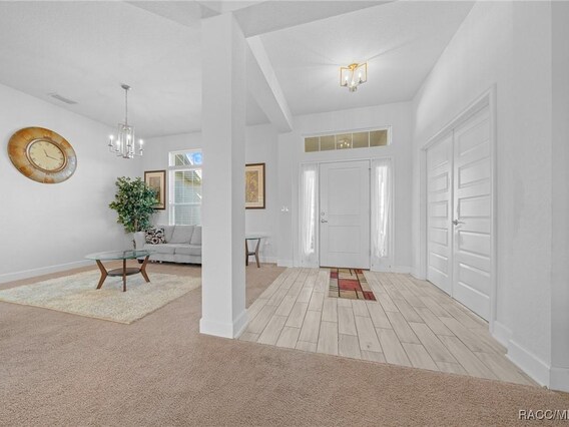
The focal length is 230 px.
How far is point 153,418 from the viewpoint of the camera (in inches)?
43.2

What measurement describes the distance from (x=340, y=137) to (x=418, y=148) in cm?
141

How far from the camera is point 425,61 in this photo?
10.3 feet

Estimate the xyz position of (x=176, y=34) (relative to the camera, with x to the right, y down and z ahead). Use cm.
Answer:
(-120, -196, 247)

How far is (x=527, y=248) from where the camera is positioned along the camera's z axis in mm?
1593

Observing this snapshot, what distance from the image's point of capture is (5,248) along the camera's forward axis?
336cm

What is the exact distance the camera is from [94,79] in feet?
10.8

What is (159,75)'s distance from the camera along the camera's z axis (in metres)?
3.21

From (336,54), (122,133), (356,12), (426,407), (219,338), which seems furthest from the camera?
(122,133)

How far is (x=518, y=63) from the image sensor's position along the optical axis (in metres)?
1.69

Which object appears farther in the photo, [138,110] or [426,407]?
[138,110]

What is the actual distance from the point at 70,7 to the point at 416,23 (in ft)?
11.3

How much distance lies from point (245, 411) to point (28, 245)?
190 inches

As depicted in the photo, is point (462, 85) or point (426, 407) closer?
point (426, 407)

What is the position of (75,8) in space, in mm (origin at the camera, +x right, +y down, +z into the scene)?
(-2037, -1986, 2123)

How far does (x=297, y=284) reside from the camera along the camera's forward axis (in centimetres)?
348

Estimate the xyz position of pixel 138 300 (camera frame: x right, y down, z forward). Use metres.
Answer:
(-1.75, 1.03, 2.64)

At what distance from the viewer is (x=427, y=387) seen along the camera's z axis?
1.39 metres

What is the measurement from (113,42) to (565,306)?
4.52 meters

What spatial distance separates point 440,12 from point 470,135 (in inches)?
49.0

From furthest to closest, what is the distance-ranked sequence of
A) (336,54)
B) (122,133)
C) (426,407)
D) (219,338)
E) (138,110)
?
(138,110) > (122,133) > (336,54) > (219,338) > (426,407)

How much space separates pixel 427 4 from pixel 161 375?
12.4ft

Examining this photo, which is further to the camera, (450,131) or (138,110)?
(138,110)
